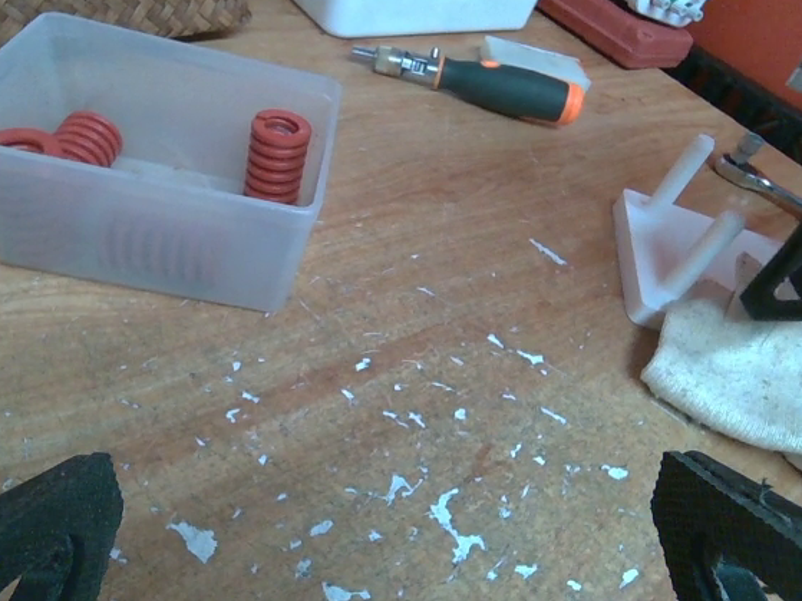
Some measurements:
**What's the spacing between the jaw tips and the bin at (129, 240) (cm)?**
~17.4 centimetres.

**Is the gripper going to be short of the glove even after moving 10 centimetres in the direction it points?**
Yes.

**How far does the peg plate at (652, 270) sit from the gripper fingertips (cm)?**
~29.4 centimetres.

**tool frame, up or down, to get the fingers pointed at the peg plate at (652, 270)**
Down.

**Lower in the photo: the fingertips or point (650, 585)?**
Point (650, 585).

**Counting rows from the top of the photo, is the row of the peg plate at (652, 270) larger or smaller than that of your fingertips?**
Smaller.

